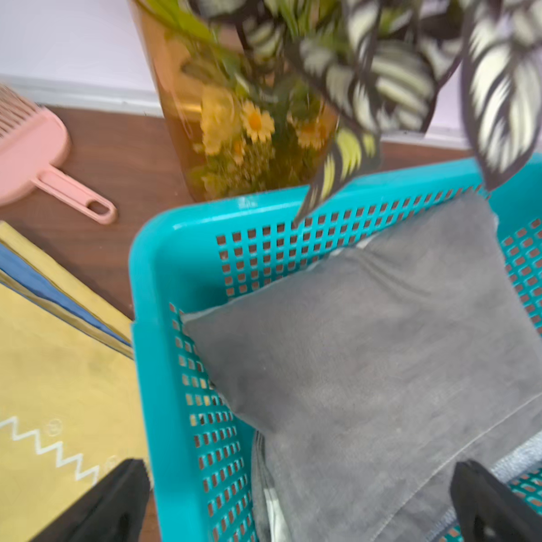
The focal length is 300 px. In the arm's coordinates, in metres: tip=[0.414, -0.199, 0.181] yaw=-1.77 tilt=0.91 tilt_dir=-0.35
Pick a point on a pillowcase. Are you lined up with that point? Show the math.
Pillowcase: at (375, 366)
Spot straight below the gripper: (268, 438)
Error right in the picture: about 0.071 m
Error up in the picture: about 0.041 m
Picture right, in the arm's axes = (cos(yaw), sin(yaw)) = (cos(-1.77), sin(-1.77)) = (-0.198, -0.980)
Picture up, in the arm's axes = (-sin(yaw), cos(yaw)) = (0.980, -0.198)
Move = error right * picture right + error up * picture up = 0.071 * (-0.198, -0.980) + 0.041 * (0.980, -0.198) = (0.026, -0.078) m
Goal = tip + move = (0.414, -0.199) + (0.026, -0.078) = (0.440, -0.277) m
Distance to move = sqrt(0.026^2 + (-0.078)^2) = 0.082 m
Lined up (within 0.02 m)? 0.082 >= 0.02, so no
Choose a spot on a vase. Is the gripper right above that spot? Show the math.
Vase: at (197, 118)
Spot straight below the gripper: (268, 438)
Error right in the picture: about -0.066 m
Error up in the picture: about 0.199 m
Picture right, in the arm's axes = (cos(yaw), sin(yaw)) = (cos(-1.77), sin(-1.77)) = (-0.198, -0.980)
Picture up, in the arm's axes = (-sin(yaw), cos(yaw)) = (0.980, -0.198)
Move = error right * picture right + error up * picture up = -0.066 * (-0.198, -0.980) + 0.199 * (0.980, -0.198) = (0.208, 0.025) m
Goal = tip + move = (0.414, -0.199) + (0.208, 0.025) = (0.622, -0.174) m
Distance to move = sqrt(0.208^2 + 0.025^2) = 0.209 m
Lined up (within 0.02 m)? 0.209 >= 0.02, so no
